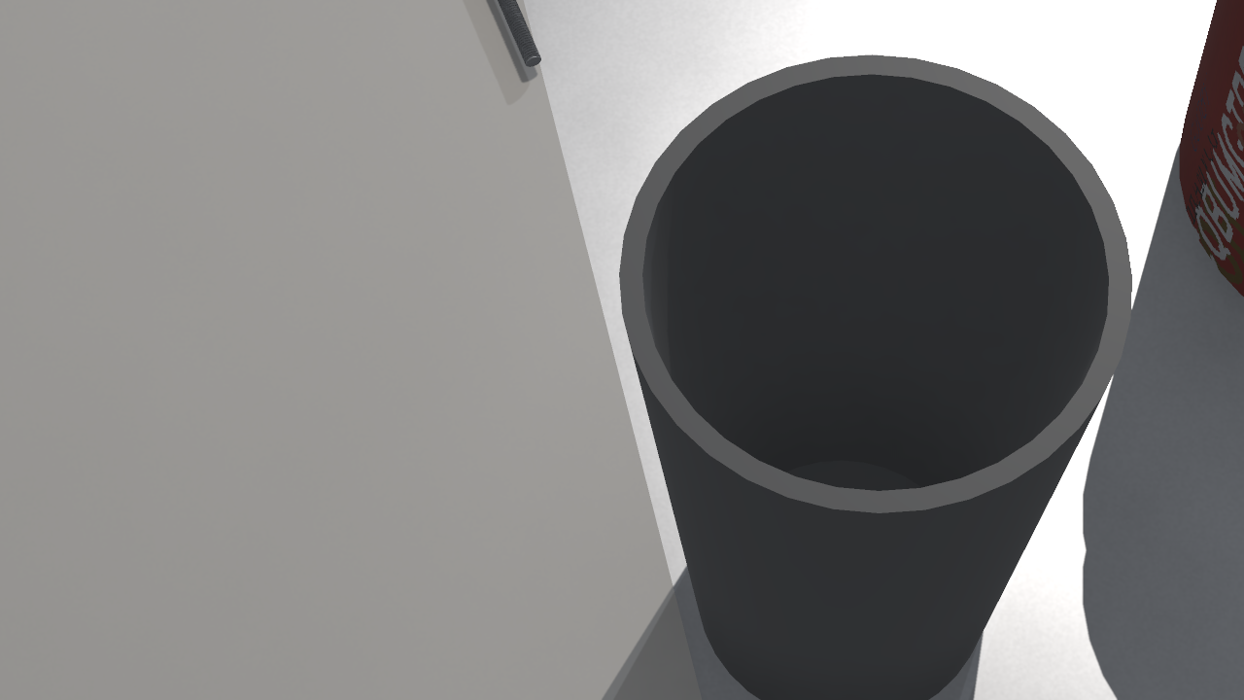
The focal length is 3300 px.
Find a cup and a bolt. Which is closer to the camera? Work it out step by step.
Cup: pixel (867, 359), depth ~ 49.9 cm
Bolt: pixel (520, 32), depth ~ 56.1 cm
Compare the depths: 49.9 < 56.1
Closer to the camera: cup
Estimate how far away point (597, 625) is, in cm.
51.9
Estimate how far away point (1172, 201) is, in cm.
55.0
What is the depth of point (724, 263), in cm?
46.1
